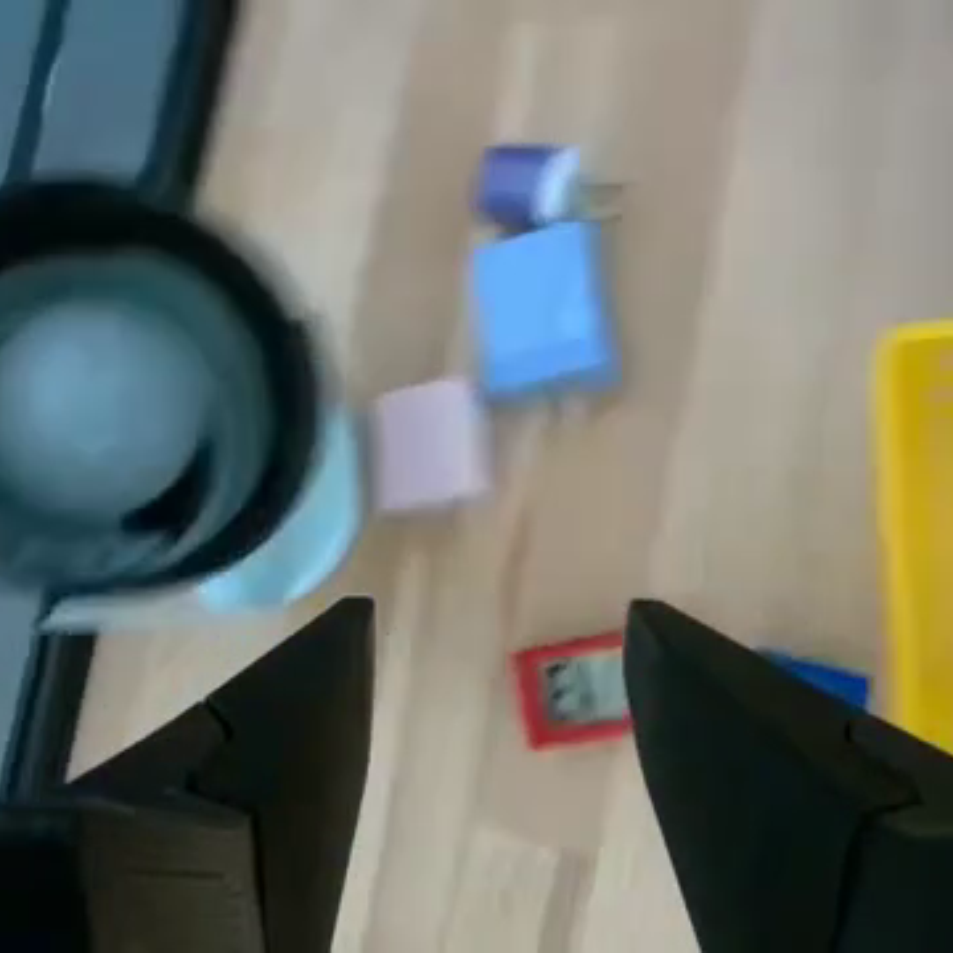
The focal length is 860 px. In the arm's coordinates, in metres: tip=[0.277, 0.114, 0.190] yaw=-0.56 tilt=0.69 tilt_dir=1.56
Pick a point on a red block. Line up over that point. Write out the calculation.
Red block: at (573, 692)
Where the gripper would land: (687, 661)
Offset right in the image ≈ -0.036 m
Offset up in the image ≈ -0.010 m
Image right, in the arm's axes = (cos(yaw), sin(yaw)) = (cos(-0.56), sin(-0.56)) = (0.847, -0.531)
Image up, in the arm's axes = (-sin(yaw), cos(yaw)) = (0.531, 0.847)
Move = offset right * image right + offset up * image up = -0.036 * (0.847, -0.531) + (-0.010) * (0.531, 0.847) = (-0.036, 0.011) m
Target = tip + move = (0.277, 0.114) + (-0.036, 0.011) = (0.241, 0.125) m
Length of the move = sqrt((-0.036)^2 + 0.011^2) = 0.038 m
Lined up already (within 0.02 m)? 0.038 >= 0.02, so no
